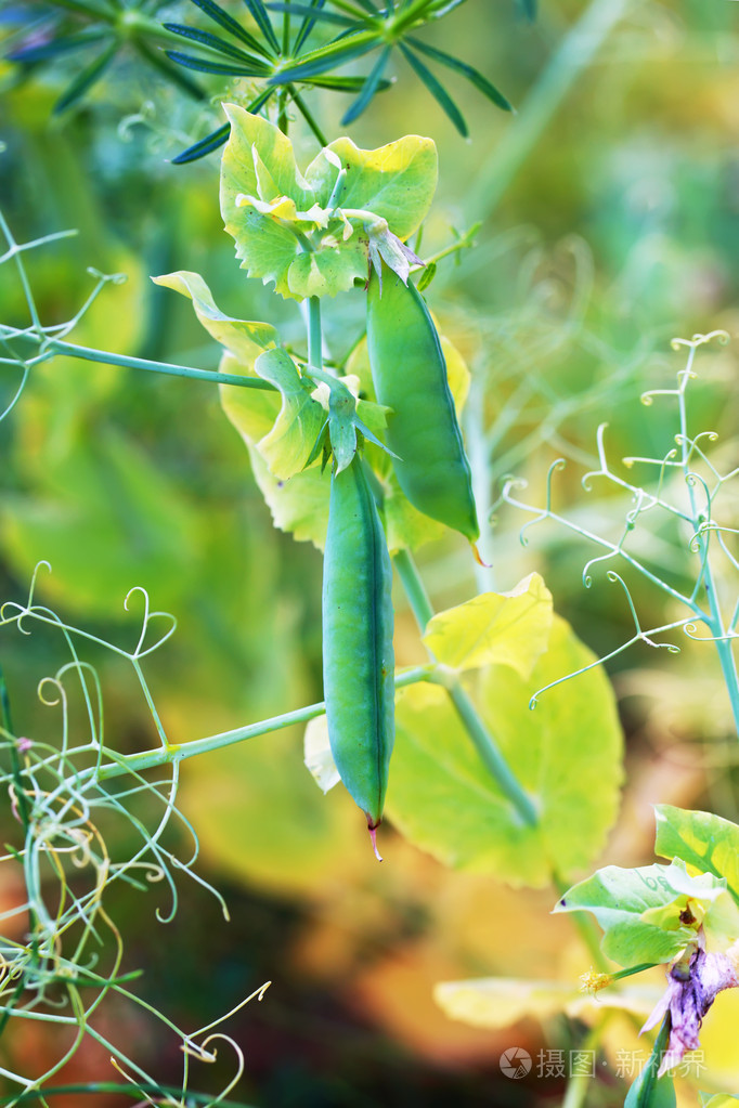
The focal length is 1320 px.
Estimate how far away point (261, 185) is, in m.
0.223
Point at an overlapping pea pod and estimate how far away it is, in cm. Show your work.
Location: (359, 642)
Endpoints: (355, 453), (373, 838)
Apparent size = sqrt((373 - 355)^2 + (838 - 453)^2) = 385 px
Real size: about 6.6 cm
Distance = focal length * real size / apparent size = 1320 * 6.6 / 385 = 22.6 cm
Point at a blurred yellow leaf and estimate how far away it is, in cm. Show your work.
Location: (495, 628)
Endpoints: (429, 648), (552, 612)
Apparent size = sqrt((552 - 429)^2 + (648 - 612)^2) = 128 px
Real size: about 2.5 cm
Distance = focal length * real size / apparent size = 1320 * 2.5 / 128 = 25.8 cm
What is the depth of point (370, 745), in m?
0.226
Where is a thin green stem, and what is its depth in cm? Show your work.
Location: (230, 738)
Endpoints: (80, 774), (432, 672)
Apparent size = sqrt((432 - 80)^2 + (774 - 672)^2) = 366 px
Real size: about 6.5 cm
Distance = focal length * real size / apparent size = 1320 * 6.5 / 366 = 23.4 cm
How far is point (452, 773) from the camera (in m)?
0.306
